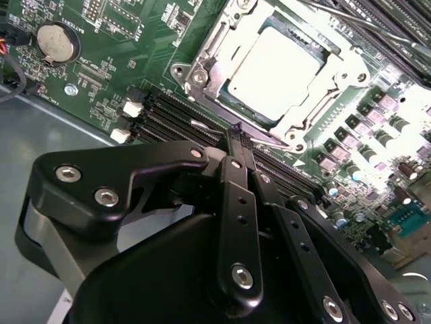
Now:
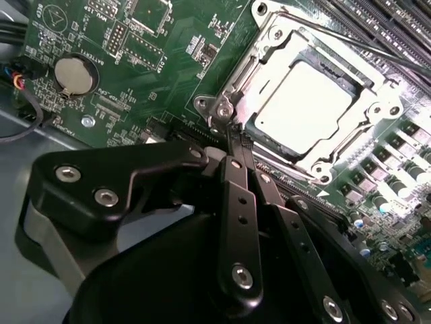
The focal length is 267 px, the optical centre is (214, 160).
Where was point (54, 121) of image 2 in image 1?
[38, 90]
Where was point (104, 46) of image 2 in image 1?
[83, 14]
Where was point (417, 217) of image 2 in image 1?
[390, 187]
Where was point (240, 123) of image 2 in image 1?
[215, 90]
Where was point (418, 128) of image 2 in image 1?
[384, 94]
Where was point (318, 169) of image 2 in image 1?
[292, 136]
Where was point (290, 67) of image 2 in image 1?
[259, 33]
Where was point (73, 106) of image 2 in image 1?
[57, 75]
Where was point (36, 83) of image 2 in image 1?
[20, 51]
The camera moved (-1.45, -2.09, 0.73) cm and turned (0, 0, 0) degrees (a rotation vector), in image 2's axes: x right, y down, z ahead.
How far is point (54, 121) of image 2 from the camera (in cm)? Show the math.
In image 1: (38, 90)
Lens distortion: small
Corrected for the turn = (38, 90) rotated by (0, 0, 0) degrees = (38, 90)
Disparity in y = 90 - 121 = -31 px
Pixels from centre = 90 - 160 = -70 px
Depth = (focal length * move down - pixels from centre * move ahead) / disparity = (267 * (-2.09) - (-70) * 0.73) / (-31) = (-558.03 - (-51.1)) / (-31) = -506.93 / (-31) = 16.4 cm
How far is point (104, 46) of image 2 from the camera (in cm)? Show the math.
In image 1: (83, 14)
Lens distortion: small
Corrected for the turn = (83, 14) rotated by (0, 0, 0) degrees = (83, 14)
Disparity in y = 14 - 46 = -32 px
Pixels from centre = 14 - 160 = -146 px
Depth = (focal length * move down - pixels from centre * move ahead) / disparity = (267 * (-2.09) - (-146) * 0.73) / (-32) = (-558.03 - (-106.58)) / (-32) = -451.45 / (-32) = 14.1 cm
